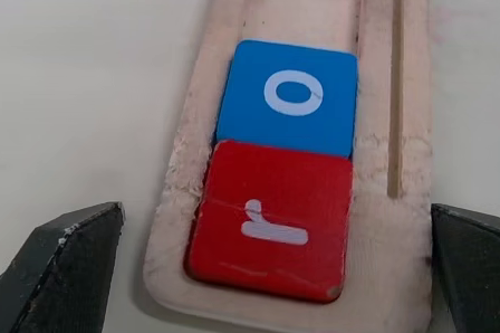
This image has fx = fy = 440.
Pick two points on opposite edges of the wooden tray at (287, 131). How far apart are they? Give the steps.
True size ≈ 5.9 cm
Edge pixels: (177, 131), (430, 133)
Size in the image = √((430 − 177)² + (133 − 131)²) = 253 px
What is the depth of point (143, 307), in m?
0.09
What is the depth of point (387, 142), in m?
0.10
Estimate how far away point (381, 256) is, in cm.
9.1
